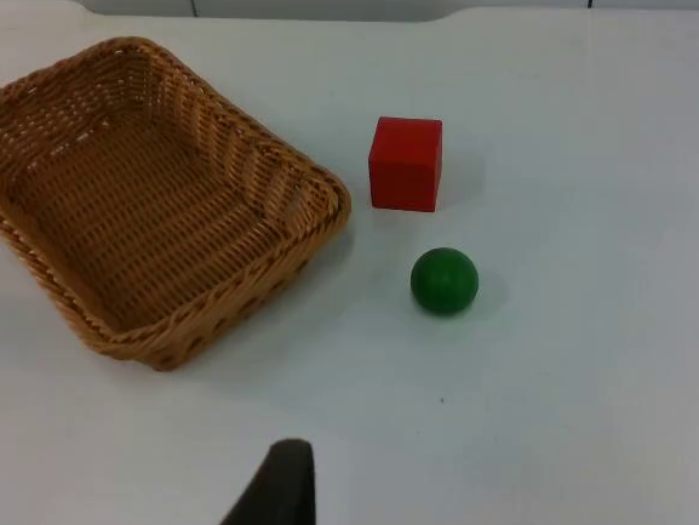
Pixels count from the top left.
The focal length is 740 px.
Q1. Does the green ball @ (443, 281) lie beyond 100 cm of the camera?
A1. no

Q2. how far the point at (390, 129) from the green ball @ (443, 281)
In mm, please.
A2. 136 mm

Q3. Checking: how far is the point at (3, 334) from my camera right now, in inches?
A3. 19.5 in

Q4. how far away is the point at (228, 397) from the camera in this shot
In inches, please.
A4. 17.7 in

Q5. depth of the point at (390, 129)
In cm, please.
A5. 53.4 cm

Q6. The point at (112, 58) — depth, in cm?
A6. 61.7 cm

